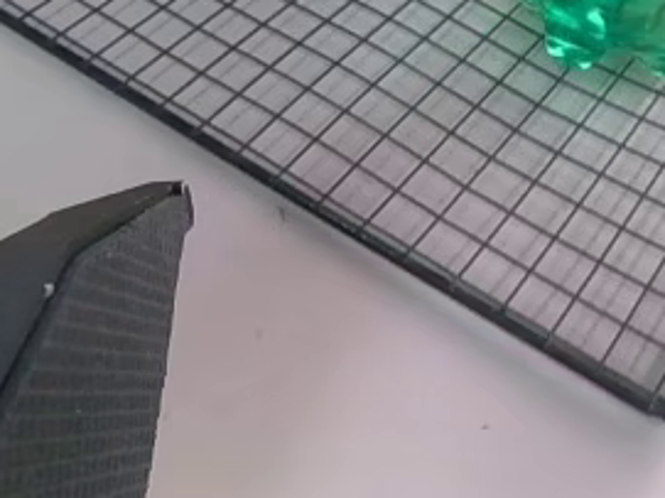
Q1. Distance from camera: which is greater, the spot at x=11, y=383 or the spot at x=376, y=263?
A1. the spot at x=376, y=263

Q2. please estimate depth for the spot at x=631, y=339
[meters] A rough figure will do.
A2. approx. 0.22 m

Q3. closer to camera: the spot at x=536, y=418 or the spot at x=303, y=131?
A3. the spot at x=536, y=418

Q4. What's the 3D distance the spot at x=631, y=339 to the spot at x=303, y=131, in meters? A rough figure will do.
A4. approx. 0.10 m

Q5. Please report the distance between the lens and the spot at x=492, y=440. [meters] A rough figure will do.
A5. approx. 0.21 m

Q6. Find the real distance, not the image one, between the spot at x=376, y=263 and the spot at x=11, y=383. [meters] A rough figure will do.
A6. approx. 0.17 m

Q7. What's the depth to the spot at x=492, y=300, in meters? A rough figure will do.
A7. approx. 0.23 m

